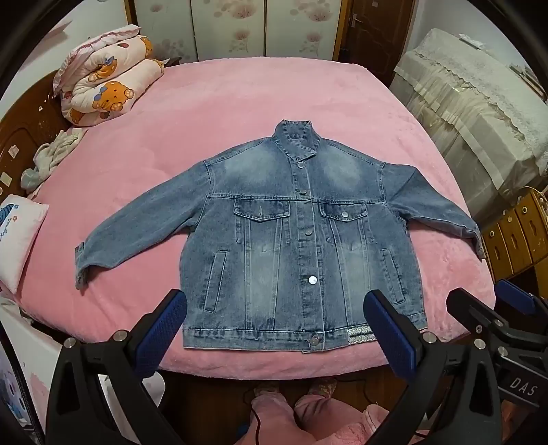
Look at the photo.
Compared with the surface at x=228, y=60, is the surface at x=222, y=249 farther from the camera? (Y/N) N.
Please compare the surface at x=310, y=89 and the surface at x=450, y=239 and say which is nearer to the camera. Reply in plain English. The nearer one is the surface at x=450, y=239.
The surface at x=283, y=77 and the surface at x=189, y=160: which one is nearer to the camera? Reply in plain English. The surface at x=189, y=160, by the look of it.
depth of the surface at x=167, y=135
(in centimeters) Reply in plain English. Approximately 66.2cm.
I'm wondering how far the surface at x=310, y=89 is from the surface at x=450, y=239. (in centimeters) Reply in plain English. 88.8cm or so.
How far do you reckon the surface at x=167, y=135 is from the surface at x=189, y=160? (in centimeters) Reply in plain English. Best guess: 21.3cm.
